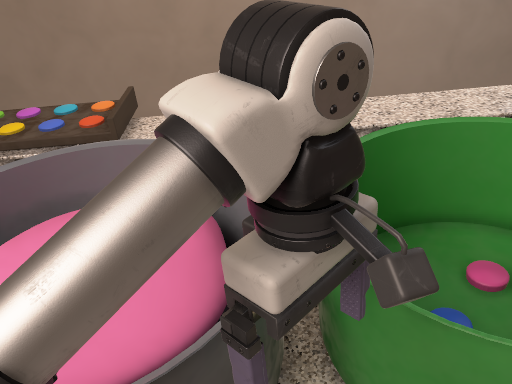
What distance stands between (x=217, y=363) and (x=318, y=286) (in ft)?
0.73

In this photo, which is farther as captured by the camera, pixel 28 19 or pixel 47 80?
pixel 47 80

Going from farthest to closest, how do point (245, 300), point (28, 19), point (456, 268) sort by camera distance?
point (28, 19) → point (456, 268) → point (245, 300)

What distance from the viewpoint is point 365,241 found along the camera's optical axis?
24.8cm

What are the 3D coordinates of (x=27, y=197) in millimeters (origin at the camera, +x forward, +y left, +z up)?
(839, 415, -10)

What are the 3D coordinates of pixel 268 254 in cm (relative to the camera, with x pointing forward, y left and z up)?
(27.9, -0.8, -3.8)

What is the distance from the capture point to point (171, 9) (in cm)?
260.0

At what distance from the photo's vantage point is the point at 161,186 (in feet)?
0.68

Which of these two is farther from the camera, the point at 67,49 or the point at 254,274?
the point at 67,49

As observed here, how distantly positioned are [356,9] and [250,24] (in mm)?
2625

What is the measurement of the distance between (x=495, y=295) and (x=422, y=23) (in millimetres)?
2301

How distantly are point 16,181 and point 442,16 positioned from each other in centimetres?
255.2

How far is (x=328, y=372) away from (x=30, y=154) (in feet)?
3.57

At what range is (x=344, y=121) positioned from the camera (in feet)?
0.79

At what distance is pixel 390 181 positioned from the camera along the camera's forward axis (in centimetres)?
84.8

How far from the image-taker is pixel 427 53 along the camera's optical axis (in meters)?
2.75

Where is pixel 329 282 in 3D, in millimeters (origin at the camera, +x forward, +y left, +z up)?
(306, -49, -60)

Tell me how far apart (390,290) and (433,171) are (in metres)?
0.69

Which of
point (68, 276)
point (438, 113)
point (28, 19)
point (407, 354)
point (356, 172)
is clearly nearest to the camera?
point (68, 276)

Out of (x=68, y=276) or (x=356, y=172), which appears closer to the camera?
(x=68, y=276)

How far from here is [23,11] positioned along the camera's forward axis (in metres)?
2.59

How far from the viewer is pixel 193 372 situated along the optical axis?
44.6 cm

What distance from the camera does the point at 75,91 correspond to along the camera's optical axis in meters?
2.84
